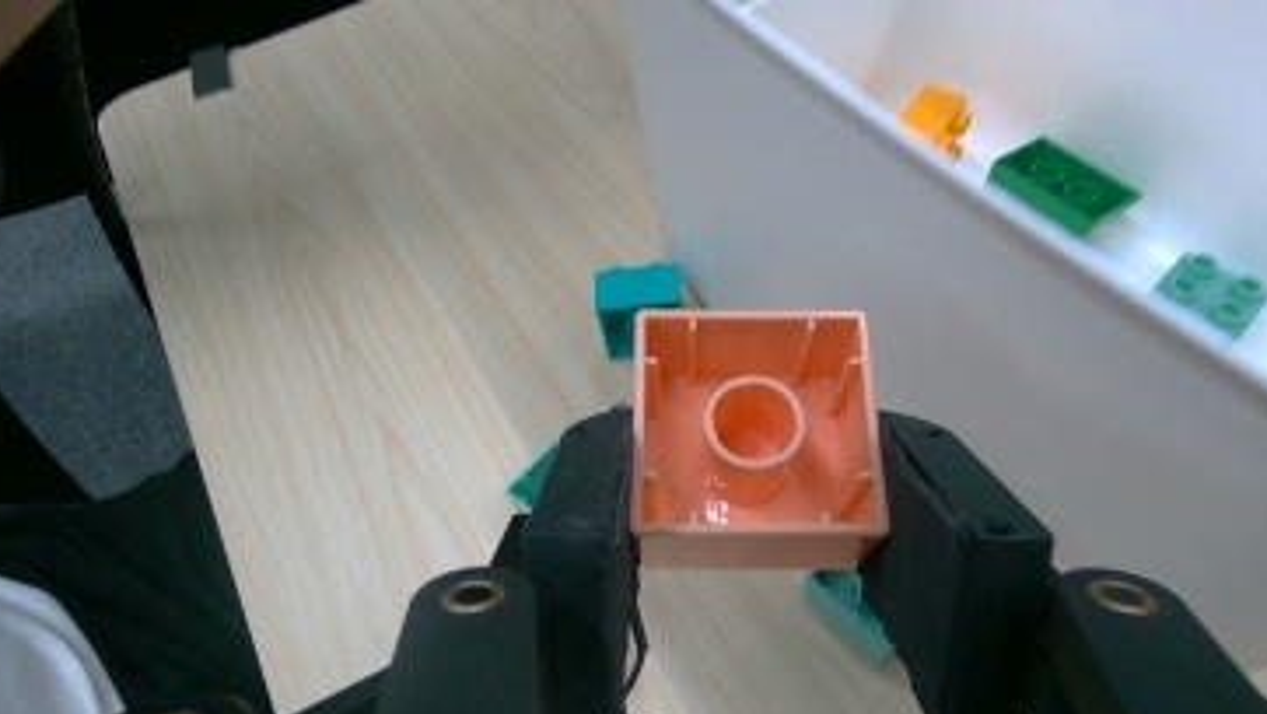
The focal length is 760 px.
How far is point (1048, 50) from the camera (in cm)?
29.9
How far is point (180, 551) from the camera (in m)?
0.348
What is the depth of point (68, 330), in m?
1.182
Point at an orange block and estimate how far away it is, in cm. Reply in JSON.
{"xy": [761, 498], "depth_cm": 9.9}
